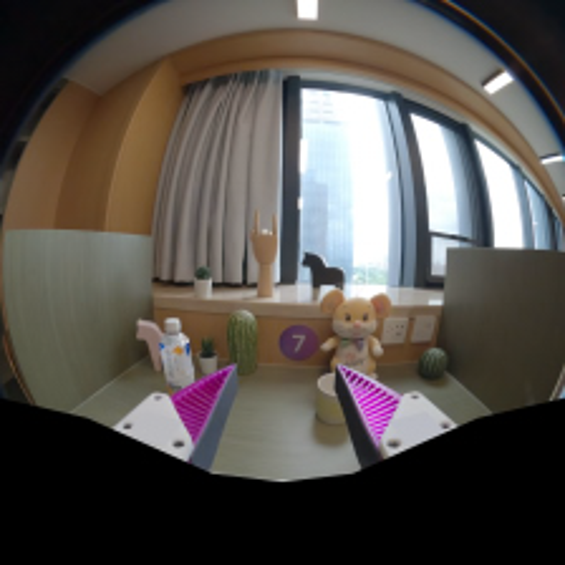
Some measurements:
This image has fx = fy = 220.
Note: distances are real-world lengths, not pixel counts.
> Q: distance between the point at (104,301) and the point at (243,162)?
Around 0.815m
> Can you tell how far the green ball near (432,364) is from the camera?
Around 0.495m
> Looking at this photo, would you say the bear near (354,329) is nearer to the camera than the small white bottle near (172,354)? Return a boolean.
False
> Which one's further back, the table near (283,417) or the point at (314,326)?
The point at (314,326)
> Estimate the distance from the camera to the wooden vase near (266,258).
Around 0.719m
> What's the length of the vector from the point at (314,326) to the bear near (354,329)?
Around 0.144m
> Could you estimate how far the dark horse near (321,268) is from the camera?
Around 0.684m
